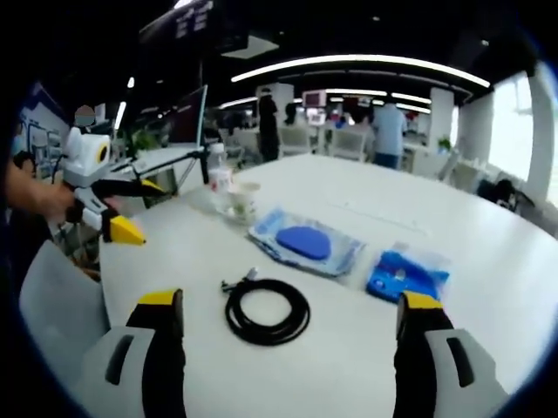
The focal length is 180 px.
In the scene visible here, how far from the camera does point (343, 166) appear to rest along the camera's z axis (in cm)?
87.8

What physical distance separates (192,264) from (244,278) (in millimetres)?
118

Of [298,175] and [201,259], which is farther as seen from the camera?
[298,175]

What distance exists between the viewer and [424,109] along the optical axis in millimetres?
3847

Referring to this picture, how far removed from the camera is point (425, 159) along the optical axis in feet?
7.30

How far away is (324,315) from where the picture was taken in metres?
0.21

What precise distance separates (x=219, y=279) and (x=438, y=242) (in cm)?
46.9

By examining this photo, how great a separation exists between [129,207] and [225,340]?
1.69 metres

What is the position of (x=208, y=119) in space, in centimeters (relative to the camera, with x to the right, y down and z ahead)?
(-224.5, -266.0, 451.8)

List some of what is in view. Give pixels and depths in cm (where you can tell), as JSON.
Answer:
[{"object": "blue pad bag", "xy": [304, 240], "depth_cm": 34.2}, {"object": "black cable", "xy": [267, 311]}]

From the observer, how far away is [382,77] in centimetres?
377.1

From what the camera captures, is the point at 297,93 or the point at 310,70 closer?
the point at 310,70

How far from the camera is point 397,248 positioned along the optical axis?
0.24 meters

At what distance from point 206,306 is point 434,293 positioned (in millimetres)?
343

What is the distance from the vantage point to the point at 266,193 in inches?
22.59

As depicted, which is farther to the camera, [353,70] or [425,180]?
[353,70]

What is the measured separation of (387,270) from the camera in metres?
0.25

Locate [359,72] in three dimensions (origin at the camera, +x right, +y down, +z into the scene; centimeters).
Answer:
(210.1, -400.8, 388.4)
